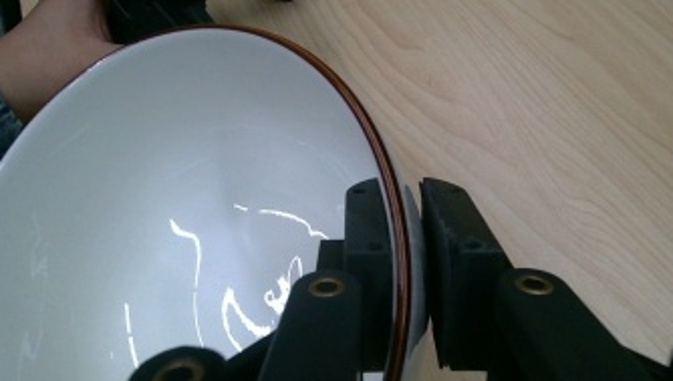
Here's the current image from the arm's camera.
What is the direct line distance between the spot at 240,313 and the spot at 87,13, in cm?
20.0 cm.
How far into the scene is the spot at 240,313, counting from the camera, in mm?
177 mm.
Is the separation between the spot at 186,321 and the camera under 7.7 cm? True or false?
False.
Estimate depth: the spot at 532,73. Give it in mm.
290 mm.
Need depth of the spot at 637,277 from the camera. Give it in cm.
23.6 cm.
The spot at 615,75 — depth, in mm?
282 mm.
